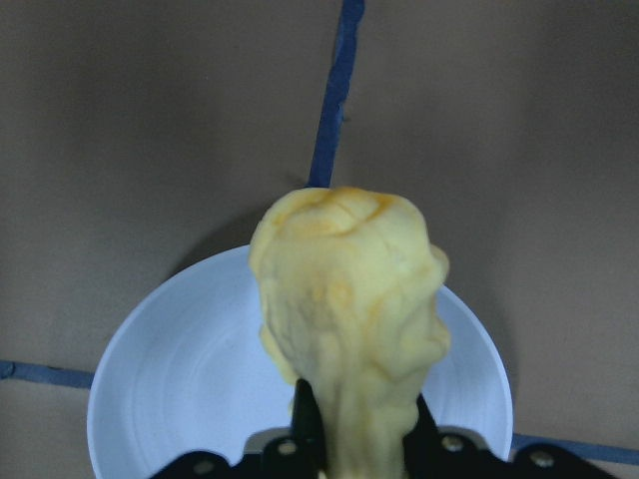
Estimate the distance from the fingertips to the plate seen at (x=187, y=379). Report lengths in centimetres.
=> 11.0
